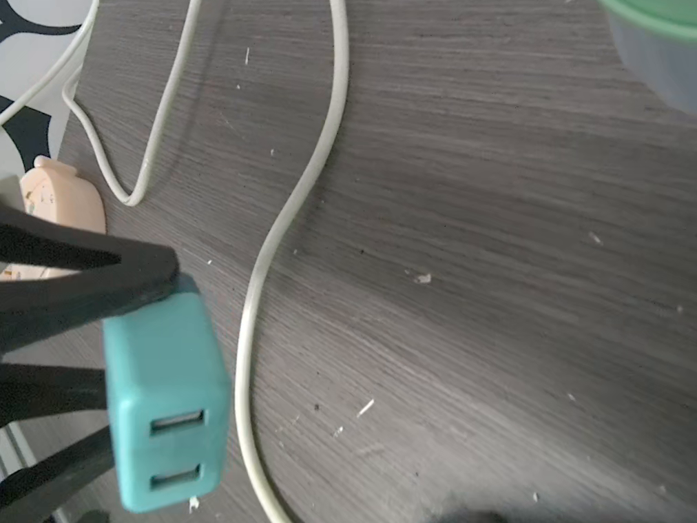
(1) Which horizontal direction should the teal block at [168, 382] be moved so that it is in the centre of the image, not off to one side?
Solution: right
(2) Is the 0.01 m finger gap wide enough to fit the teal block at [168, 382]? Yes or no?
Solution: No
